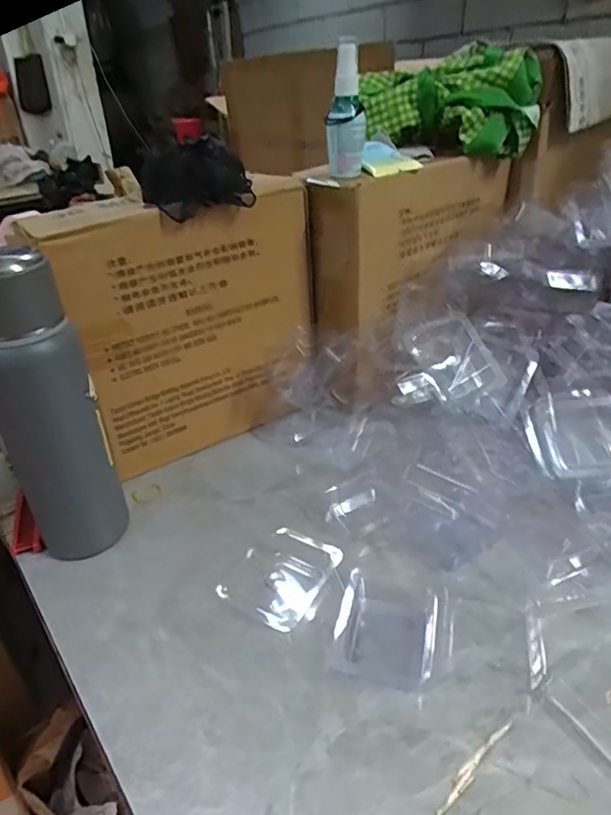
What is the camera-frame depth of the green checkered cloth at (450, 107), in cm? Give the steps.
Opposite edges: (358, 91), (539, 103)
True span across the view ≈ 20.5 cm
Span in pixels = sqrt((539 - 358)^2 + (103 - 91)^2) = 181 px
Focal length ≈ 540 px
Depth = focal length * true span / span in pixels = 540 * 20.5 / 181 = 61.2 cm
